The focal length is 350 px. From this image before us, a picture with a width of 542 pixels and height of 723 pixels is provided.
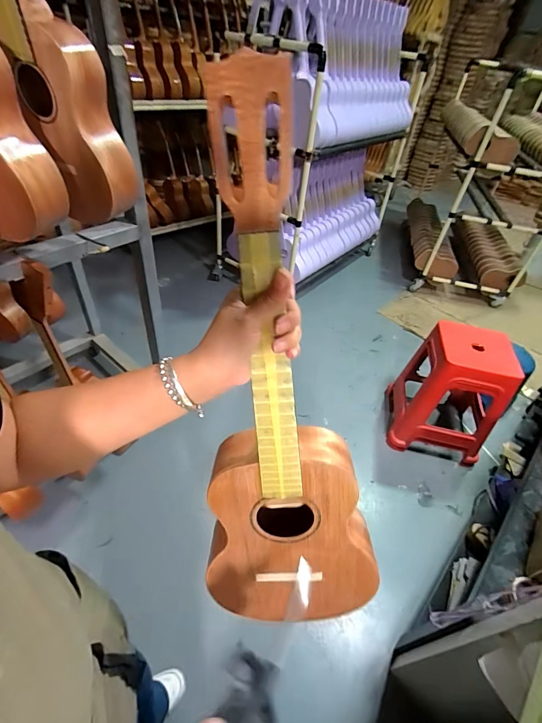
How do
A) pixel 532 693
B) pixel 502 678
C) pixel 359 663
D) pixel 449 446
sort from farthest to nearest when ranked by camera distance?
pixel 449 446, pixel 359 663, pixel 502 678, pixel 532 693

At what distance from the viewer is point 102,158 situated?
602mm

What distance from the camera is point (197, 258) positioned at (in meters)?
2.562

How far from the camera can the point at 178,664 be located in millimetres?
911

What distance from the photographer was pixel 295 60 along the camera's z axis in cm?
138.4

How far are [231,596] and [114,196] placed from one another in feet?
2.266

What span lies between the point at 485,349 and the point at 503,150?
4.031ft

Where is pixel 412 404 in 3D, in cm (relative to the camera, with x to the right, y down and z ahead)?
(55.7, 16.9, 138.3)

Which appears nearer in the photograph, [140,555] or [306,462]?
[306,462]

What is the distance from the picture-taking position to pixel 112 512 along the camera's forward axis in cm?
120.0

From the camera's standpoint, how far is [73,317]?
5.571 feet

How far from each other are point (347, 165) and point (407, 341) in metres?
1.123

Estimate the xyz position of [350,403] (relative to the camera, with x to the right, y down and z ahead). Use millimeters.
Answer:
(375, 198, 1653)

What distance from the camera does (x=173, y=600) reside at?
40.72 inches

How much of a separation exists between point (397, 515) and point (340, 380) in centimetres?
66.3

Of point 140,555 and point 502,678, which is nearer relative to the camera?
point 502,678

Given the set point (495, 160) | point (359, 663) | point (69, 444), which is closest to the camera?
point (69, 444)

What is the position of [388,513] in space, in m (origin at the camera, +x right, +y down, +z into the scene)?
(0.425, 0.549, 1.269)

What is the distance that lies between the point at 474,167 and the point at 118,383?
85.72 inches

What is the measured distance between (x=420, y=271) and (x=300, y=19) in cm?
145.5

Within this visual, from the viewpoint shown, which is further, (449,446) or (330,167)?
(330,167)

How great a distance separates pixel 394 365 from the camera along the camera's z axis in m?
1.782

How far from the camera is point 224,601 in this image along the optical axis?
492 millimetres
